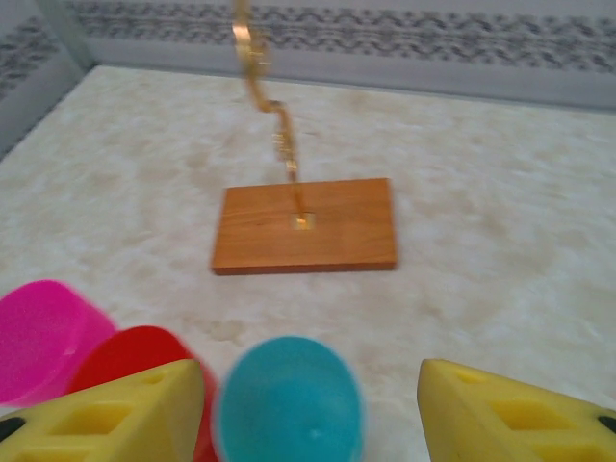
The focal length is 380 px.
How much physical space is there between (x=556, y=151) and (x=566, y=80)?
125 millimetres

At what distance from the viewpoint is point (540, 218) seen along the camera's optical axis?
1.421ft

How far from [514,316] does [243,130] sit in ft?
1.463

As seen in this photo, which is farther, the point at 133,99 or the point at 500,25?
the point at 133,99

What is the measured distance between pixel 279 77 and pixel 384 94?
203 mm

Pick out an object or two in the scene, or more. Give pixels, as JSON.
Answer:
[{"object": "teal glass", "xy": [290, 409]}, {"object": "slim post", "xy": [280, 135]}]

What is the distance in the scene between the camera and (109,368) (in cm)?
23.8

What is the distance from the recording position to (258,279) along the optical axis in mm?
439

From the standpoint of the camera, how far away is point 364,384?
1.179ft

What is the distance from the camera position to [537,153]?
48.6 centimetres

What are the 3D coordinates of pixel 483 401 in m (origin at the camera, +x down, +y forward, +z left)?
(0.031, 0.069, -0.032)

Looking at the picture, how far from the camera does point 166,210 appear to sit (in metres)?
0.518

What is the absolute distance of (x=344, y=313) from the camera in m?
0.402

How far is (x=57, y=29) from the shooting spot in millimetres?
735

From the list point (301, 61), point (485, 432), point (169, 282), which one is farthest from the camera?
point (301, 61)

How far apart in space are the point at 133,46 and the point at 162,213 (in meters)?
0.435

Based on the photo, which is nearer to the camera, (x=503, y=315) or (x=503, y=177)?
(x=503, y=315)

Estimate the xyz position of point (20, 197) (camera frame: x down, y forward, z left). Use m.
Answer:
(-0.057, 0.574, 0.440)
